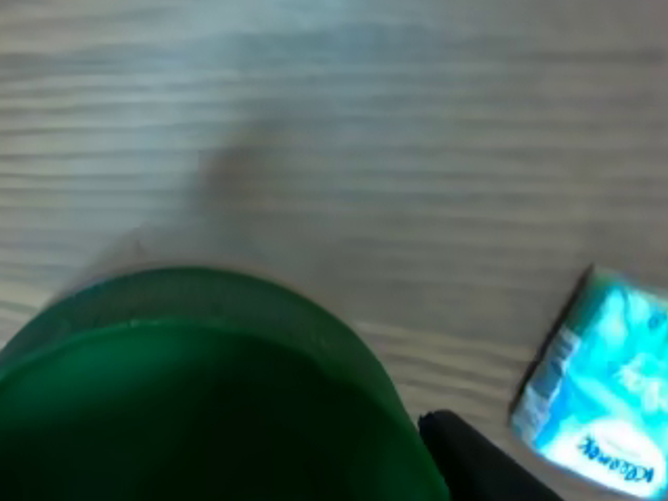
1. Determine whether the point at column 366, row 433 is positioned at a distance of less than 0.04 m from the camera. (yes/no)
no
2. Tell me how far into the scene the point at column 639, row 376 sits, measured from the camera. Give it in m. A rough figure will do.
Maybe 0.28 m.
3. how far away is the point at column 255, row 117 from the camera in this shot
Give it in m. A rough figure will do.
0.27 m or so.
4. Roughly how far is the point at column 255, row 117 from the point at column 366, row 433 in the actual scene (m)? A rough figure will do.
Estimated: 0.21 m.
